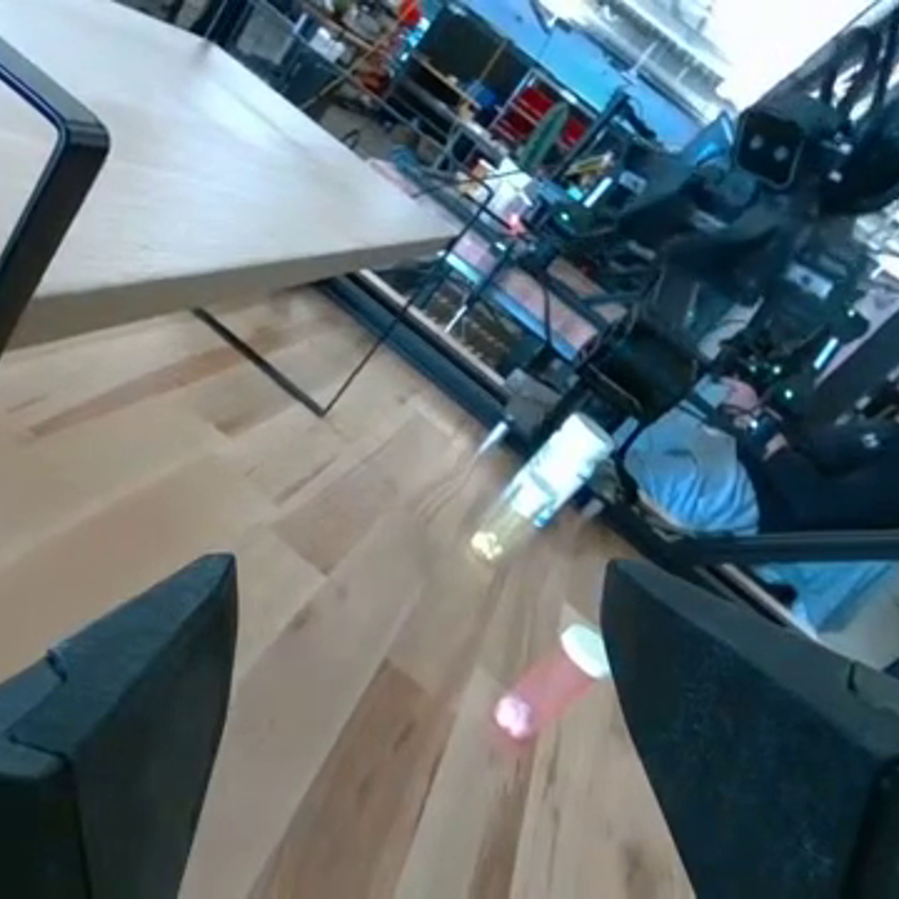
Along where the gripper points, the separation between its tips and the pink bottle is 218 mm.
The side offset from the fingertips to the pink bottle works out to 84 mm to the right.
